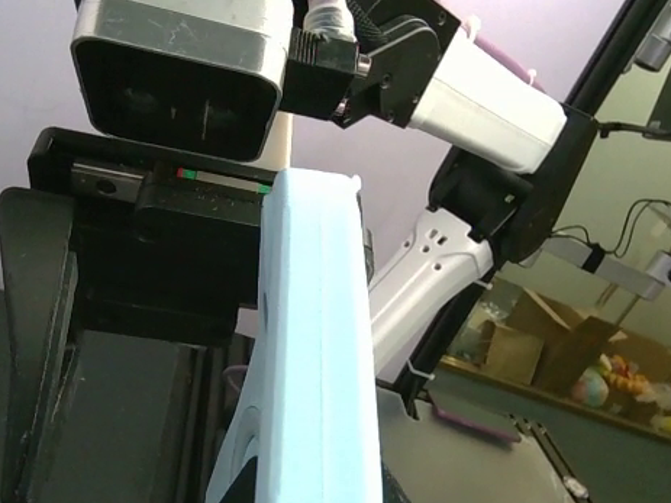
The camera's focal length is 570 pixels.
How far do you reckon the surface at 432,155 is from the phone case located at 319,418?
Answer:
674 mm
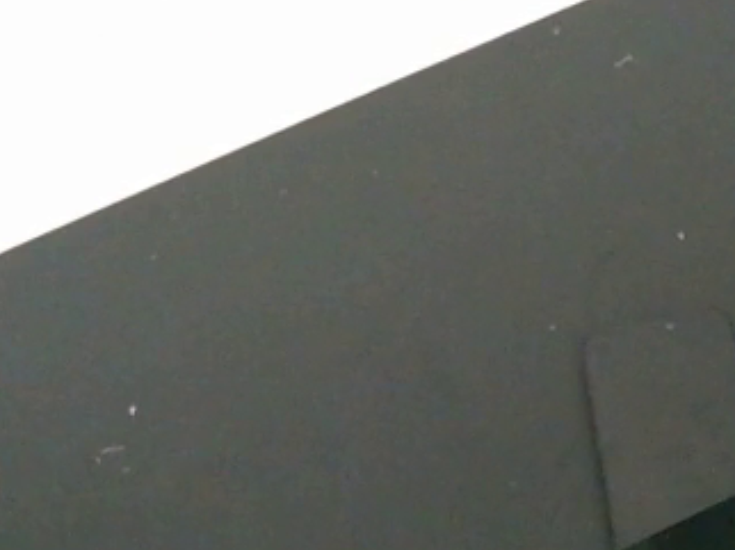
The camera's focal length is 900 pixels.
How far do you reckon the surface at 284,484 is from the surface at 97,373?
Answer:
153 mm
